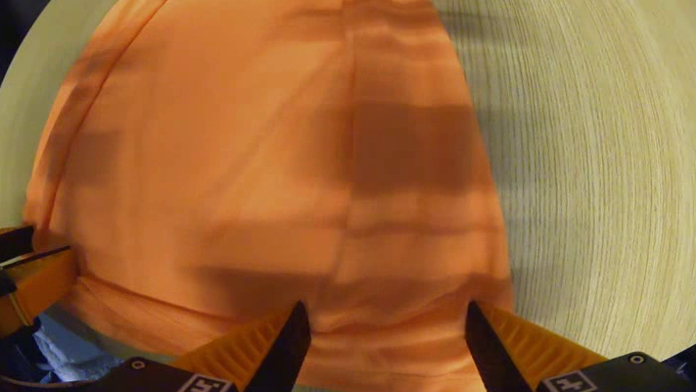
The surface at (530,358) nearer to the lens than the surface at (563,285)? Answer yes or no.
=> yes
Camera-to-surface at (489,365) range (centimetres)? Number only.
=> 9.9
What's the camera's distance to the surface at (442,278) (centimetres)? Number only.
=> 12.3
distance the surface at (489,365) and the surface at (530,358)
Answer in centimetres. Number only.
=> 2.1
